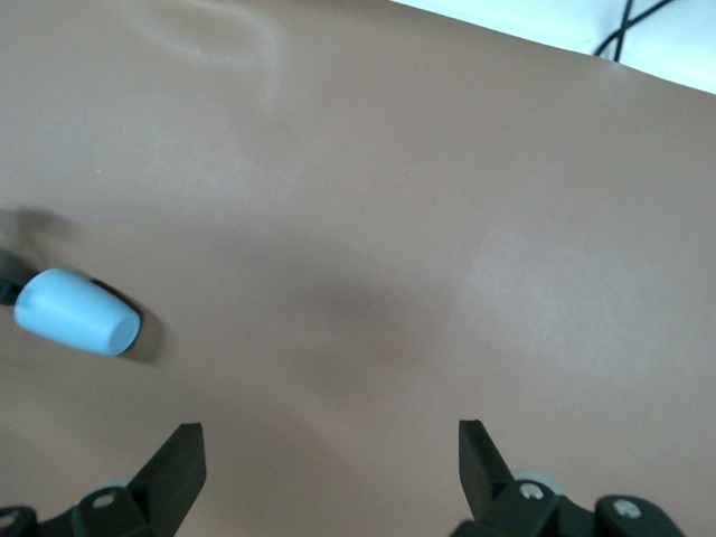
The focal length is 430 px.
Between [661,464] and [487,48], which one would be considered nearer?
[661,464]

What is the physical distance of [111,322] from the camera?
1.548 feet

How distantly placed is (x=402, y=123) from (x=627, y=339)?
301mm

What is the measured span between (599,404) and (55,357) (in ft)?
2.044

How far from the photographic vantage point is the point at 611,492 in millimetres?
393

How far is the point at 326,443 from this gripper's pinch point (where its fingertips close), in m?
0.317

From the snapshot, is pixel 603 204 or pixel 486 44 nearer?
pixel 603 204

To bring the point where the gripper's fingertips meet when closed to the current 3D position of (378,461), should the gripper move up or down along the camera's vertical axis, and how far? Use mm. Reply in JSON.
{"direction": "down", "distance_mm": 136}

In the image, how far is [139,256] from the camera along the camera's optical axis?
1.697 ft

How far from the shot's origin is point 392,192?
0.449m

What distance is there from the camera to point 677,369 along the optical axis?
0.385m

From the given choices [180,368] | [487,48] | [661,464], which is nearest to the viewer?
[661,464]

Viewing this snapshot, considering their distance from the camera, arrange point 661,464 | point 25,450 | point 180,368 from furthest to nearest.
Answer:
point 25,450
point 180,368
point 661,464

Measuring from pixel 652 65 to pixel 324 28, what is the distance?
0.330 meters

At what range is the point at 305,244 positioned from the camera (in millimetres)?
469

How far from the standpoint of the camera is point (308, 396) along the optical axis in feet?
1.513

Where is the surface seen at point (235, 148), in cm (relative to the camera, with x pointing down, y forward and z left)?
(-13.9, 49.2, 14.3)

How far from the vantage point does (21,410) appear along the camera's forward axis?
0.546m

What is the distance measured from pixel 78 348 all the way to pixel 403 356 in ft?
1.197

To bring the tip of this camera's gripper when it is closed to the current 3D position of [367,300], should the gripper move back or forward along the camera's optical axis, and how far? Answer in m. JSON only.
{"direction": "forward", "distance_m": 0.287}

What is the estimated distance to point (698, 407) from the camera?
38.0 cm

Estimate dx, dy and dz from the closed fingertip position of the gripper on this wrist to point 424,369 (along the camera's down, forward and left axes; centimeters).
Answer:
(4.0, 27.1, -7.5)

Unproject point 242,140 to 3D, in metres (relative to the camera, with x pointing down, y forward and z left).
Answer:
(-0.148, 0.491, 0.135)

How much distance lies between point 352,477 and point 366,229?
257mm

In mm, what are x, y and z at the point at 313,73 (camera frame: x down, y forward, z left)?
(-217, 474, 52)

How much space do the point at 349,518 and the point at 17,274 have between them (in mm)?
516

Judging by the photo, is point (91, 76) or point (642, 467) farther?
point (91, 76)
